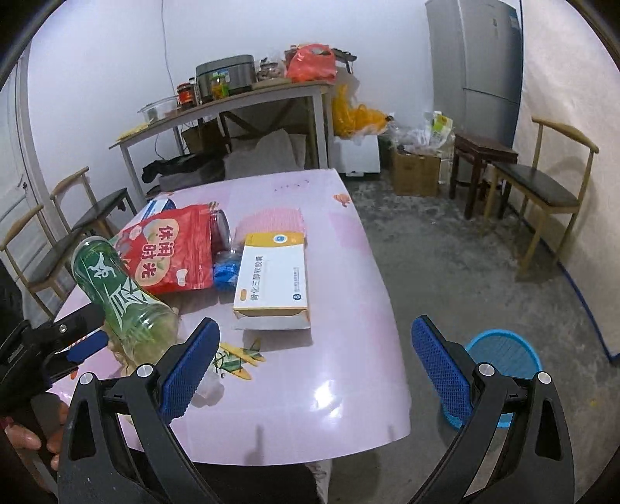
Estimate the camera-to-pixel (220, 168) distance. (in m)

About 1.35 m

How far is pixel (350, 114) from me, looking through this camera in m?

About 1.57 m

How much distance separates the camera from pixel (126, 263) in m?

About 0.25 m

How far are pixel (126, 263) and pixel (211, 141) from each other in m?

About 1.97 m

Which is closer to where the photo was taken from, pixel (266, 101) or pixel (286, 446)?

Pixel (286, 446)

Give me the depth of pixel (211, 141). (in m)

About 1.79 m

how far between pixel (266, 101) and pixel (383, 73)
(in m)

About 1.50 m

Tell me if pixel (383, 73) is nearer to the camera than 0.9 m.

No

